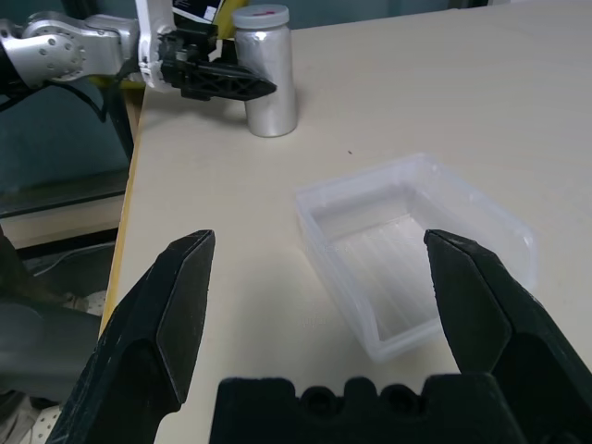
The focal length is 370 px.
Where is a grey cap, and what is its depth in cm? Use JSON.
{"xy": [257, 16], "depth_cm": 31.6}
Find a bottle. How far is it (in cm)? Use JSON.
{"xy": [262, 37], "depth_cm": 32.4}
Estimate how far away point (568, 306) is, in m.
0.20
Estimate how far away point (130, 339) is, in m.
0.07
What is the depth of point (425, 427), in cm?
5.4
